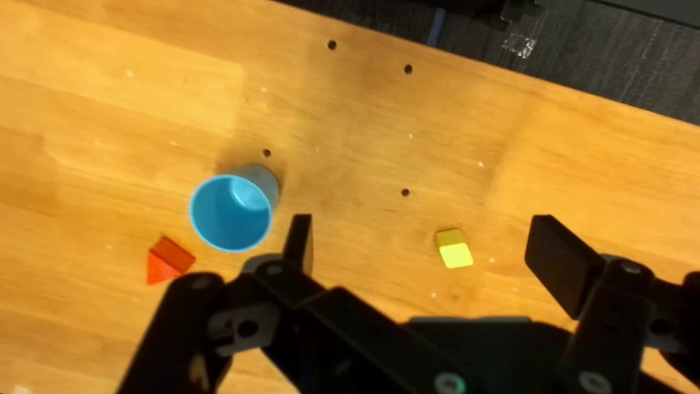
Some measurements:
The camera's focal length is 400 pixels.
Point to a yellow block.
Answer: (454,249)
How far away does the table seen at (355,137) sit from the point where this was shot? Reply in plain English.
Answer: The depth is 43.6 centimetres.
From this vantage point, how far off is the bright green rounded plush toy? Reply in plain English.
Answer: I don't see the bright green rounded plush toy anywhere in the frame.
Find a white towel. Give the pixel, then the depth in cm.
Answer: The camera can't see the white towel from here.
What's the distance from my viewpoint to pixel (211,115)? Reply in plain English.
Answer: Roughly 43.7 centimetres.
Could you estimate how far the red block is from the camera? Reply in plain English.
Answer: Looks like 46.2 centimetres.
